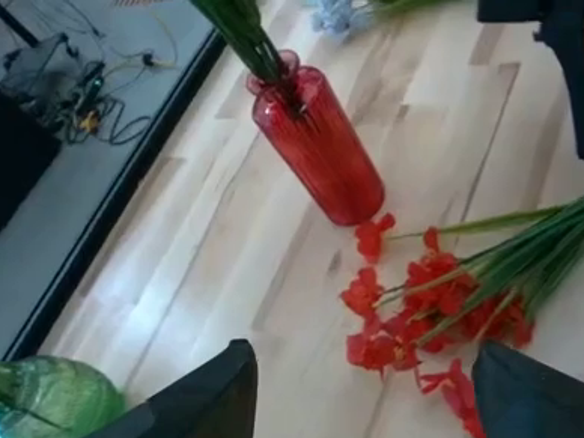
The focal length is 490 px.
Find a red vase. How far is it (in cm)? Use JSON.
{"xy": [303, 121], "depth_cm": 29.5}
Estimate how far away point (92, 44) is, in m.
2.944
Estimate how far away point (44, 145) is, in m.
2.421
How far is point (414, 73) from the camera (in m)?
0.425
